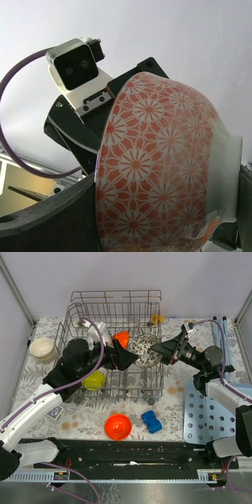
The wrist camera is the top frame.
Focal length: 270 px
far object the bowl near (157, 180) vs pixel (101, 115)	pixel (101, 115)
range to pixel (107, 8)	29.8 inches
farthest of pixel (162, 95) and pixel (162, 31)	pixel (162, 31)
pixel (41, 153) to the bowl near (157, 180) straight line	37.3 inches
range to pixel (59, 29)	32.1 inches
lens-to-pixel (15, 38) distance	33.8 inches
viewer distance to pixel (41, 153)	39.2 inches
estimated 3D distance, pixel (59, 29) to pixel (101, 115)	23.8 inches
